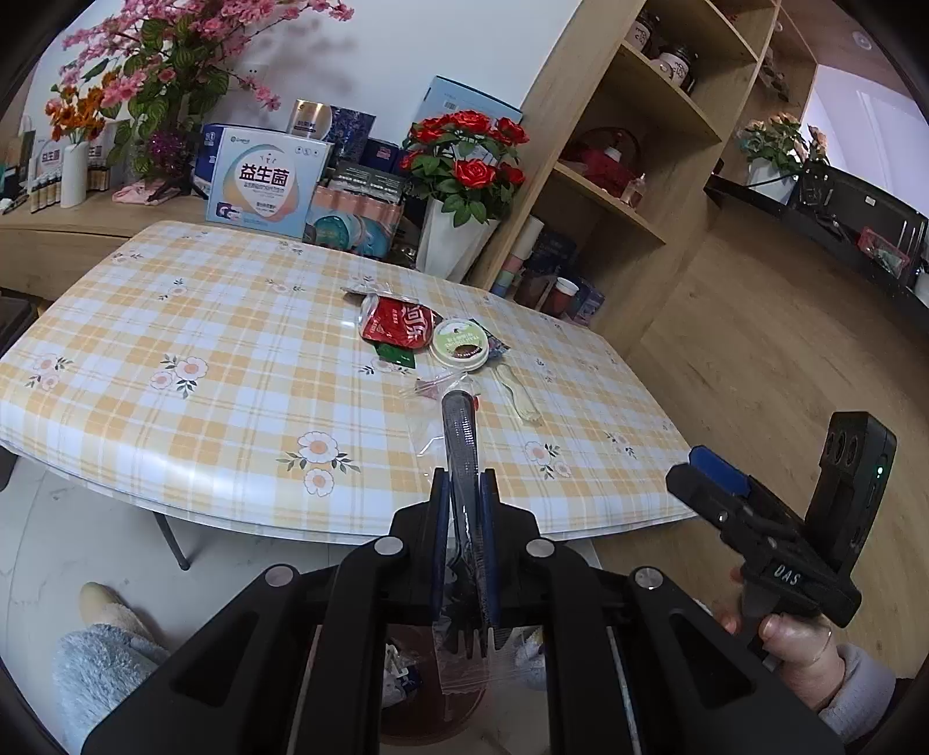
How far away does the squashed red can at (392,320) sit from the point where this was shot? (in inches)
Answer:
Looks like 19.0 in.
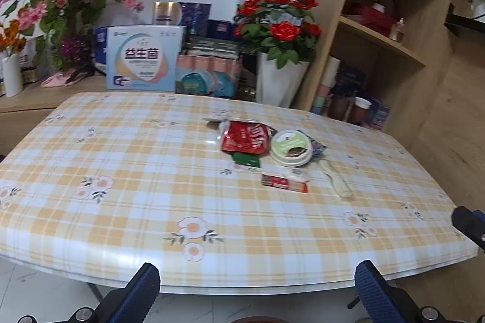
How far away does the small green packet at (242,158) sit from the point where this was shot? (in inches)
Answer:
Looks like 17.7 in.
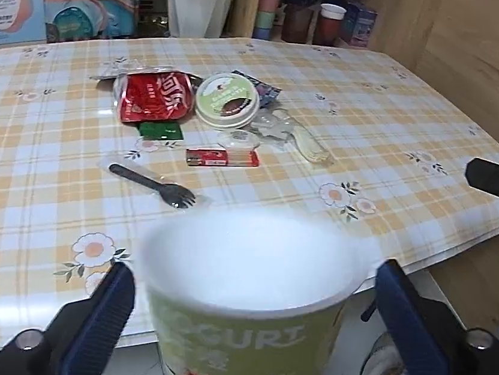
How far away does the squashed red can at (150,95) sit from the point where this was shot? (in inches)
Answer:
Looks like 18.3 in.
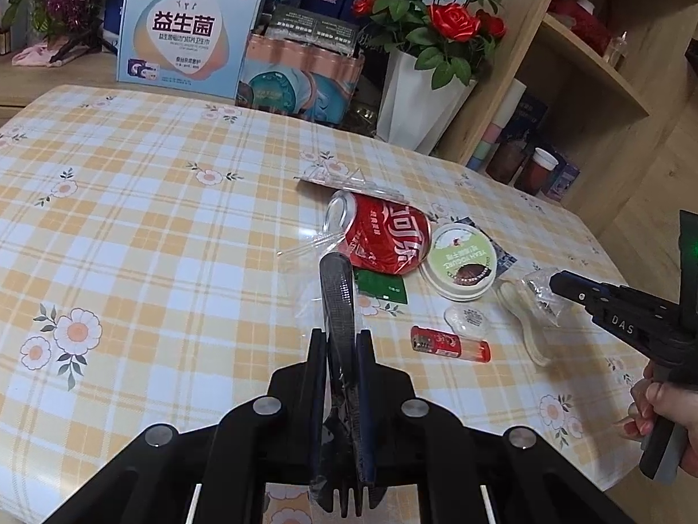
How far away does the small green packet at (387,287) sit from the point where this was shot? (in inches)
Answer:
Looks like 12.9 in.
